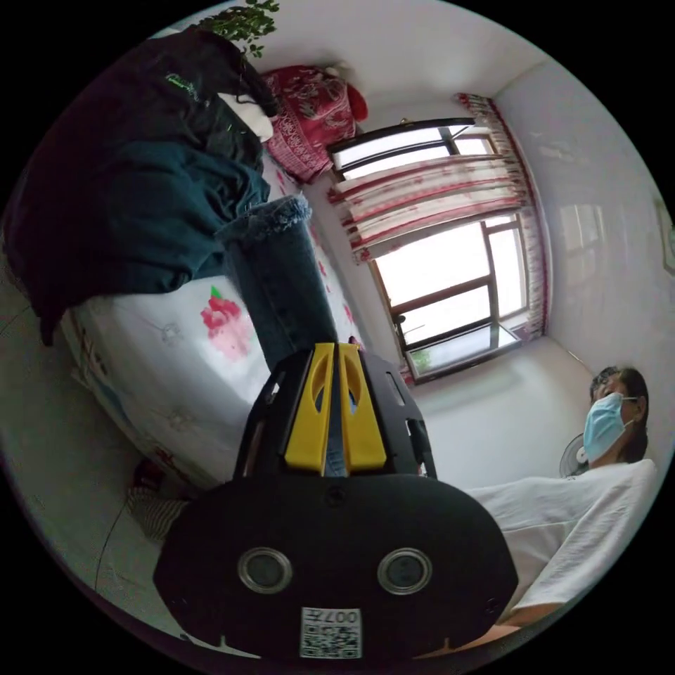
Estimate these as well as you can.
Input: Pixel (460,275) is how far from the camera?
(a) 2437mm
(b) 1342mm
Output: a
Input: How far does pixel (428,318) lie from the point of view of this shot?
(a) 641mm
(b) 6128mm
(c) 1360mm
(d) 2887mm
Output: d
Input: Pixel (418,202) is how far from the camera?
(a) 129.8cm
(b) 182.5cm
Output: b
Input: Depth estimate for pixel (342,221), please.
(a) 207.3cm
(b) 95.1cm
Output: a
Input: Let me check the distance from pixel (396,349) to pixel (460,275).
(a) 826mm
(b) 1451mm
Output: b
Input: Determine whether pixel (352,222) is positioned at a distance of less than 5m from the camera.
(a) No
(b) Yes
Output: b
